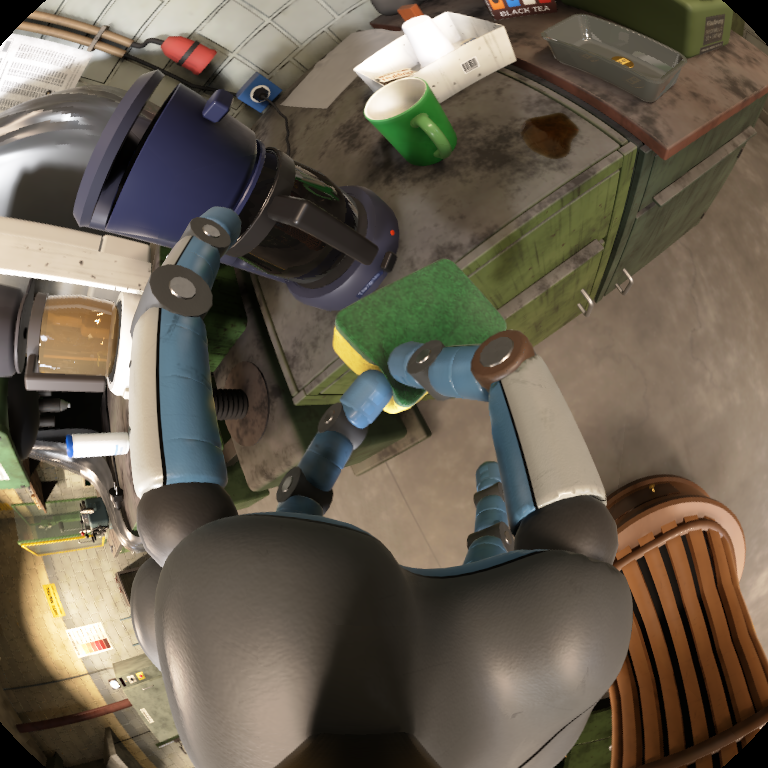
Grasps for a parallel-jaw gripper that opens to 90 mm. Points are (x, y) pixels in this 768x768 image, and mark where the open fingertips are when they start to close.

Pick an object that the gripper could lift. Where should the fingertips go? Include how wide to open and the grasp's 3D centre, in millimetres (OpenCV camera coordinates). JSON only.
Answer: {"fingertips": [[374, 133], [445, 106]], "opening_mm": 90, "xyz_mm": [28, -297, 256]}

